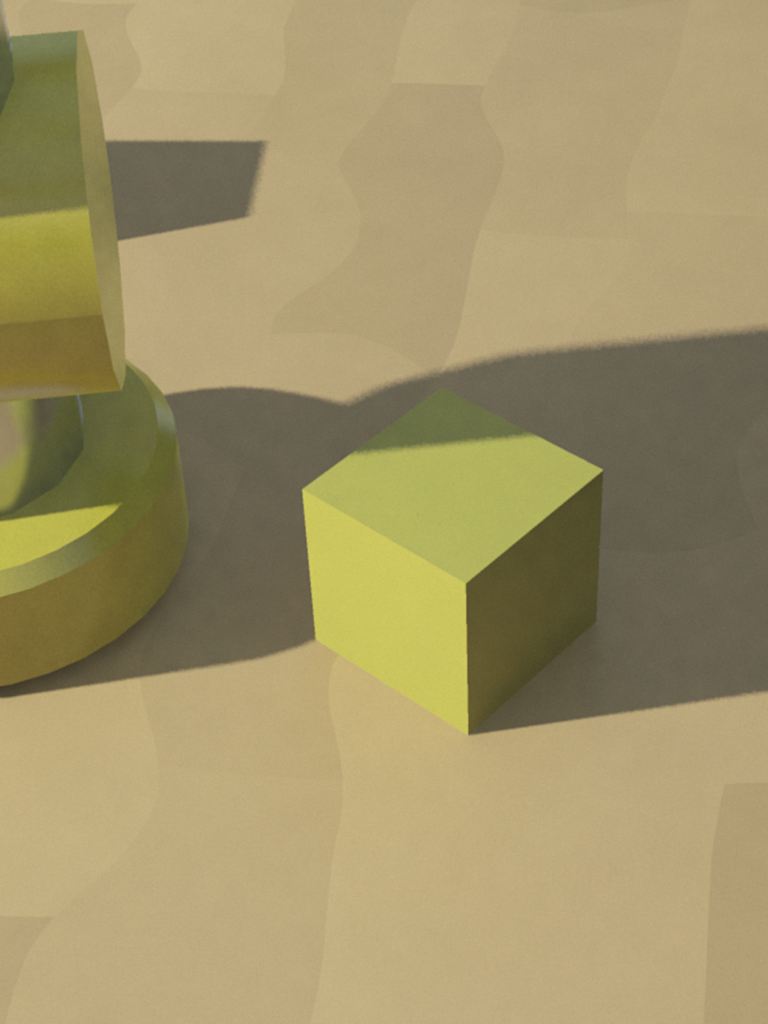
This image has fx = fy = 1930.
> how far the block @ <454, 556> from pixel <269, 298>
Measure in millimeters.
about 176 mm
> So how far away from us is pixel <98, 611> in this picture in millimeters?
about 443 mm
> As seen in the photo, which lies farther from the camera: the block @ <454, 556> or pixel <269, 298>?
pixel <269, 298>
> Straight-line distance, pixel <26, 87> to pixel <98, 611> in millimeters?
about 122 mm
> Between pixel <312, 11> and pixel <17, 59>, which is further from where the shot was taken?
pixel <312, 11>
